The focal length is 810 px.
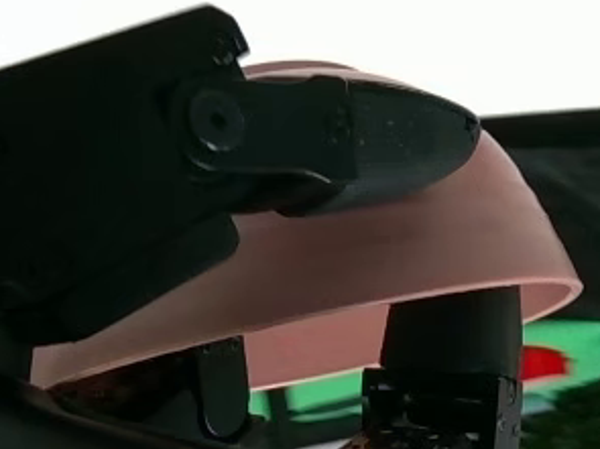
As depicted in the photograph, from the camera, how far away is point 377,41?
0.42 m

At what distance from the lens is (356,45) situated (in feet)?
1.37

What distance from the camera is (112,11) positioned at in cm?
35.3

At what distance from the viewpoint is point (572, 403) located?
3205 millimetres

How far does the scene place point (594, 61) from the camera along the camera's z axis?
487mm

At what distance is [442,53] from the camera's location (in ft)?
1.45
